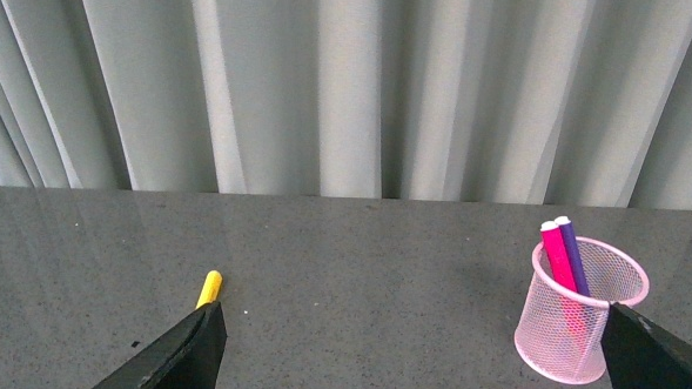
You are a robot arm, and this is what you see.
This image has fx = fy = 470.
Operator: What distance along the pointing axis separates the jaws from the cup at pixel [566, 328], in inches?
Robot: Close to 8.0 inches.
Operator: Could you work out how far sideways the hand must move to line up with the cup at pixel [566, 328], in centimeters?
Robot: Roughly 15.1 centimeters right for the cup at pixel [566, 328].
